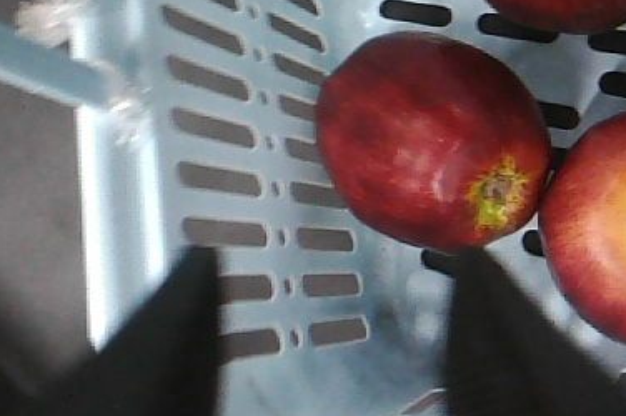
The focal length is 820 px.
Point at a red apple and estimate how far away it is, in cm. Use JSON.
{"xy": [433, 143], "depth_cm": 26.3}
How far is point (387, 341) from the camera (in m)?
0.313
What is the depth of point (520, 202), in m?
0.266
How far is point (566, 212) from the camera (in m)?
0.253
